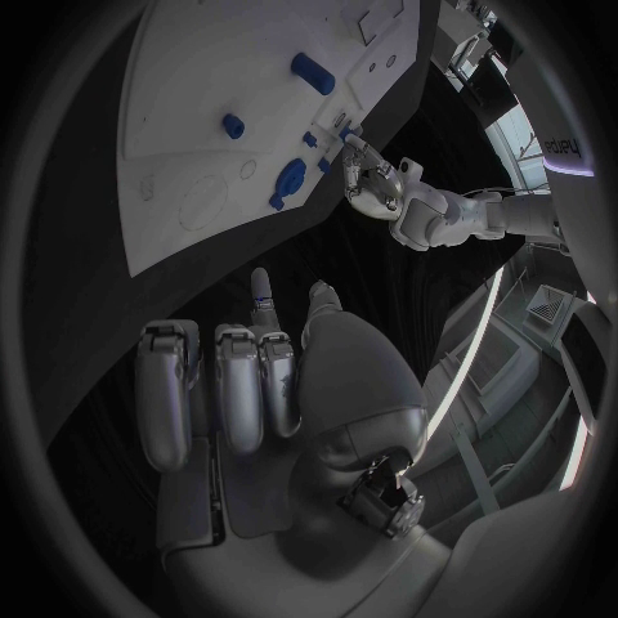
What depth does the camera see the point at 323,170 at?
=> 0.301 m
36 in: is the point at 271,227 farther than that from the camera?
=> no
